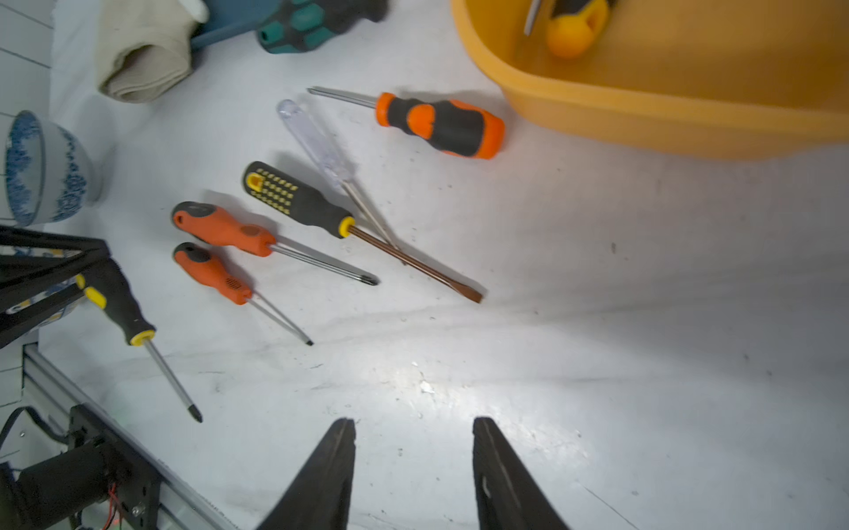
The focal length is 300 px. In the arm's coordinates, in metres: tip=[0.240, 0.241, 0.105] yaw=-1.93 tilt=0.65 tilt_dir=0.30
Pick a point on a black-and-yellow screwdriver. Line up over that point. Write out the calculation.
Black-and-yellow screwdriver: pixel (296, 199)
Going straight down, the gripper lands at: (476, 362)
Gap right in the image ~ -0.116 m
Gap up in the image ~ 0.094 m
Image right, in the arm's axes = (cos(yaw), sin(yaw)) = (cos(-1.93), sin(-1.93)) = (-0.352, -0.936)
Image up, in the arm's axes = (-sin(yaw), cos(yaw)) = (0.936, -0.352)
Move = gap right * image right + gap up * image up = -0.116 * (-0.352, -0.936) + 0.094 * (0.936, -0.352) = (0.129, 0.075) m
Goal = tip + move = (0.240, 0.241) + (0.129, 0.075) = (0.369, 0.316) m
Length of the move = sqrt(0.129**2 + 0.075**2) = 0.149 m
Lined up before the move (within 0.02 m)? 0.149 >= 0.02, so no
